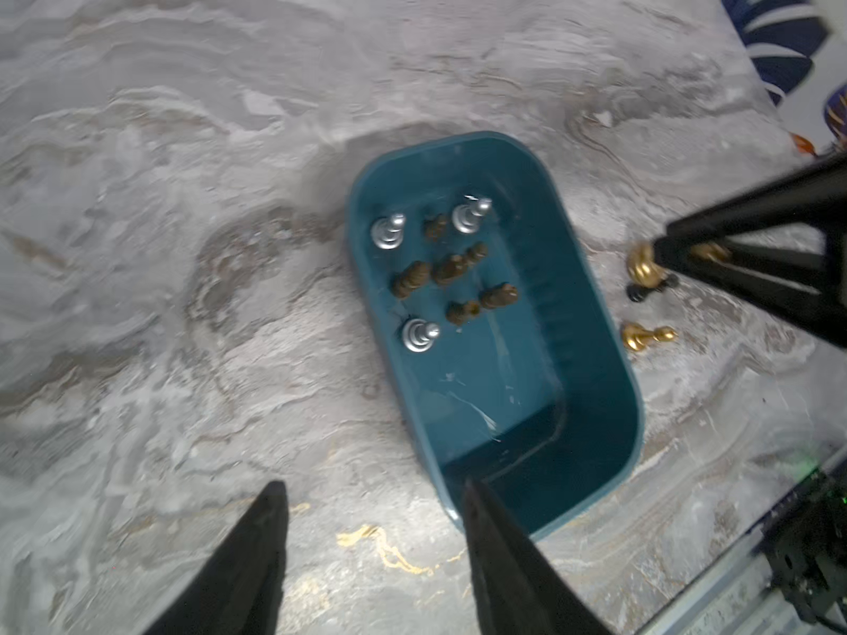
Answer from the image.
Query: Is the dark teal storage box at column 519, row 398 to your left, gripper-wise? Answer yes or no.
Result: no
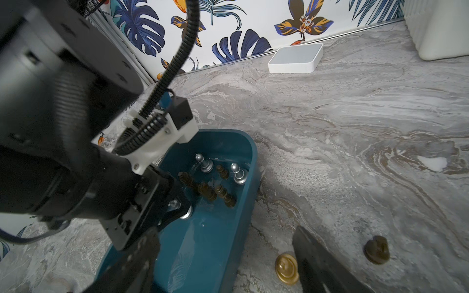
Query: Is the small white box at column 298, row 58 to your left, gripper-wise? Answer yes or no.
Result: no
